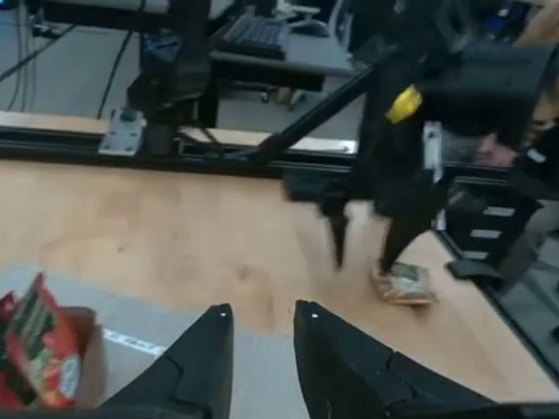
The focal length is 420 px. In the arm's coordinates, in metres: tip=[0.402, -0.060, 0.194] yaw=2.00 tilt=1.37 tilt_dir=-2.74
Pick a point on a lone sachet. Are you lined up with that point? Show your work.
Lone sachet: pixel (402, 283)
Going straight down, the gripper lands: below the picture
Error right in the picture ≈ 0.200 m
Error up in the picture ≈ 0.264 m
Picture right, in the arm's axes = (cos(yaw), sin(yaw)) = (cos(2.00), sin(2.00)) = (-0.416, 0.909)
Picture up, in the arm's axes = (-sin(yaw), cos(yaw)) = (-0.909, -0.416)
Move = error right × picture right + error up × picture up = 0.200 × (-0.416, 0.909) + 0.264 × (-0.909, -0.416) = (-0.323, 0.072) m
New position = tip + move = (0.402, -0.060) + (-0.323, 0.072) = (0.079, 0.012) m
Length of the move = √((-0.323)² + 0.072²) = 0.331 m
Lined up (within 0.02 m)? 0.331 ≥ 0.02, so no
